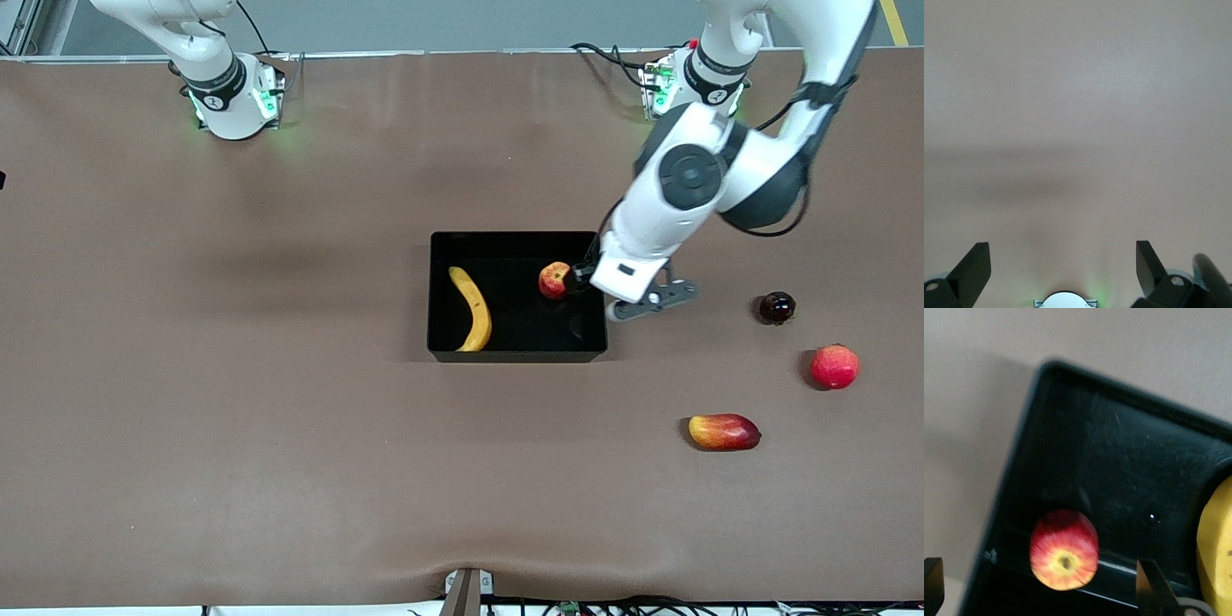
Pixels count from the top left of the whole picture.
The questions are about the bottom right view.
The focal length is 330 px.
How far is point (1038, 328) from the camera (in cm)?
30.9
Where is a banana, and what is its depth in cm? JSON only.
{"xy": [1228, 539], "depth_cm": 31.4}
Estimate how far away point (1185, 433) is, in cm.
33.0
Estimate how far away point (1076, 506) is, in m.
0.351
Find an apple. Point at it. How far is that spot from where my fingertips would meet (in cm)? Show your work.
Where the fingertips would meet: at (1040, 576), depth ≈ 16.4 cm
Apple: at (1064, 549), depth ≈ 28.8 cm
Ahead = object depth − fingertip depth = 28.8 − 16.4 = 12.4 cm
Right of the fingertips ≈ 1.4 cm
Down from the fingertips ≈ 2.3 cm
Distance = √(ahead² + right² + down²) = √(12.4² + 1.4² + 2.3²) = 12.7 cm
